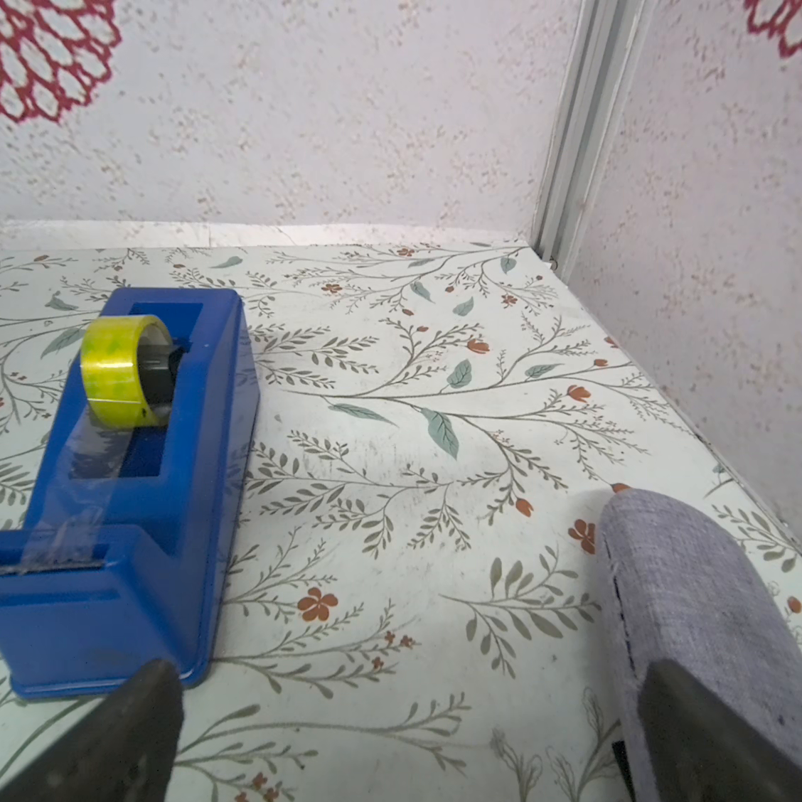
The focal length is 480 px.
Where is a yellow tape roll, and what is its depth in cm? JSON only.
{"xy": [116, 369], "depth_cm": 17.1}
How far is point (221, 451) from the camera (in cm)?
19.6
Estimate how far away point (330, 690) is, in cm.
17.1
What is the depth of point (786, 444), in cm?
30.1
